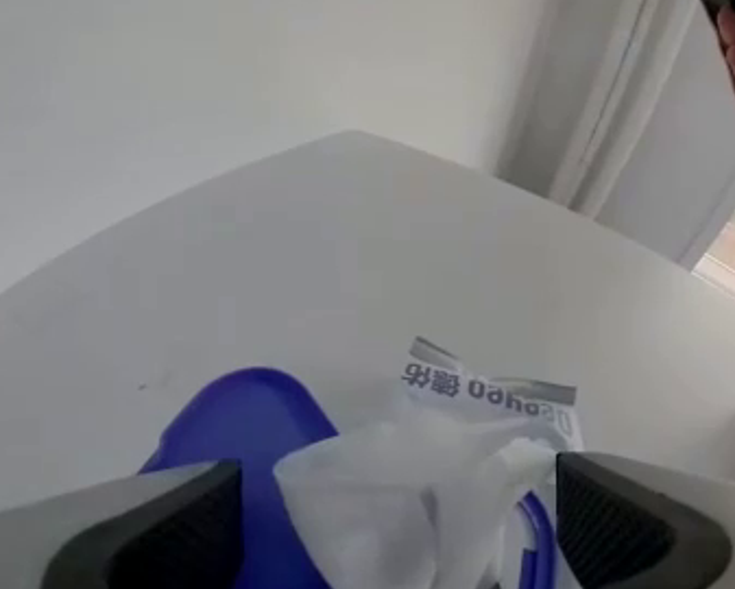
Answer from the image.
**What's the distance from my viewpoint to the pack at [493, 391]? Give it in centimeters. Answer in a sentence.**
Its depth is about 14.5 cm.

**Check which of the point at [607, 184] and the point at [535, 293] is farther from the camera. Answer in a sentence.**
The point at [607, 184] is the farther one.

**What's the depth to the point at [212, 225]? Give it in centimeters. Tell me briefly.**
26.3 cm.

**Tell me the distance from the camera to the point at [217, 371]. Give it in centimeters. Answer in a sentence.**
The camera is 17.1 cm from the point at [217, 371].

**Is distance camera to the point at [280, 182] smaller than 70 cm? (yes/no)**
yes

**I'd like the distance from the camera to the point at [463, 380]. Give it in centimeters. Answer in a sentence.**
The camera is 14.9 cm from the point at [463, 380].

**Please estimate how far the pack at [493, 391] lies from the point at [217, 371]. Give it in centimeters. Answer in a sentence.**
I get 14.5 cm.

